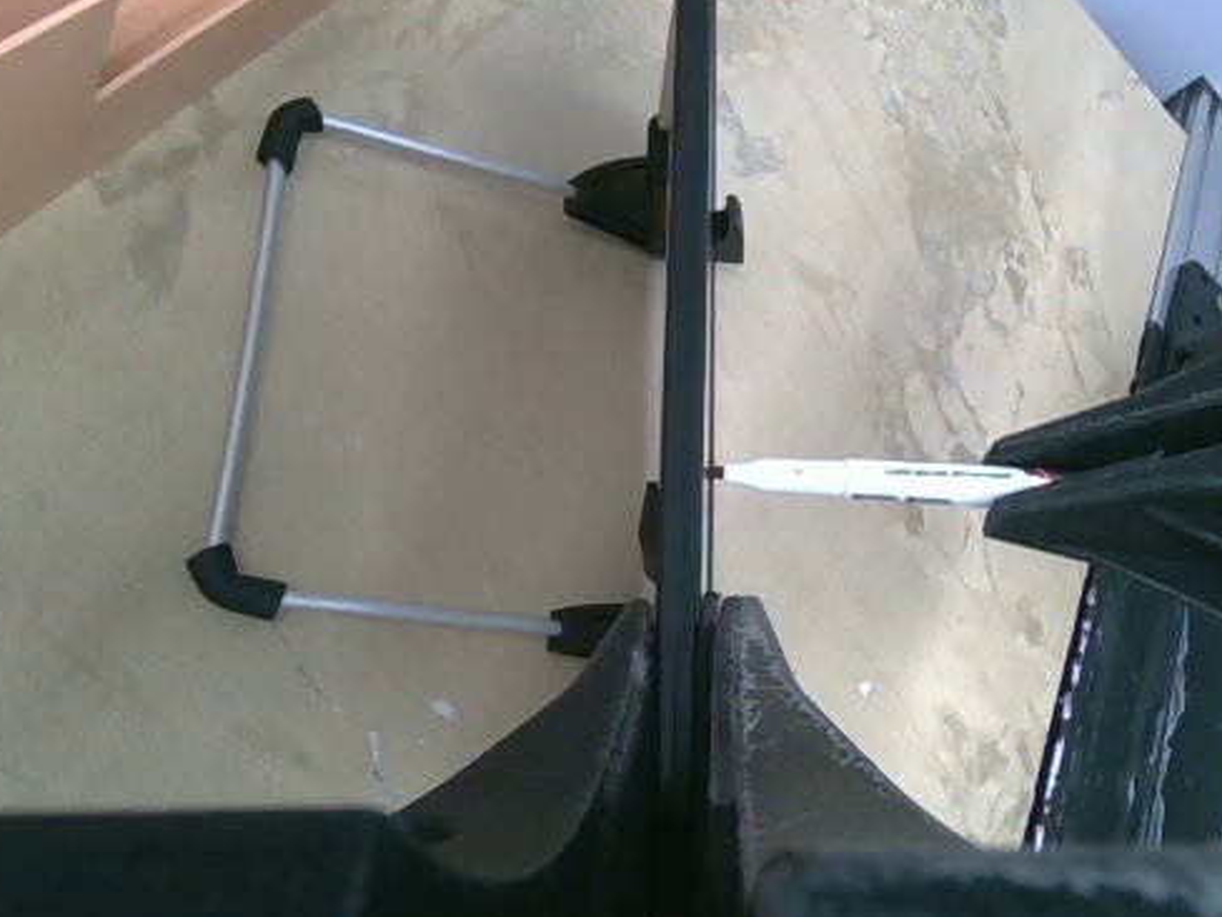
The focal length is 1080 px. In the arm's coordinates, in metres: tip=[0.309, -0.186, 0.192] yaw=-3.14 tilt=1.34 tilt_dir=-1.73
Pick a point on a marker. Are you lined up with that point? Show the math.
Marker: at (827, 479)
Where the gripper would land if lowered vertically: (332, 784)
Offset right in the image ≈ 0.073 m
Offset up in the image ≈ 0.064 m
Image right, in the arm's axes = (cos(yaw), sin(yaw)) = (cos(-3.14), sin(-3.14)) = (-1.000, -0.002)
Image up, in the arm's axes = (-sin(yaw), cos(yaw)) = (0.002, -1.000)
Move = offset right · image right + offset up · image up = 0.073 · (-1.000, -0.002) + 0.064 · (0.002, -1.000) = (-0.073, -0.064) m
Target = tip + move = (0.309, -0.186) + (-0.073, -0.064) = (0.236, -0.250) m
Length of the move = √((-0.073)² + (-0.064)²) = 0.097 m
Lined up (within 0.02 m)? 0.097 ≥ 0.02, so no
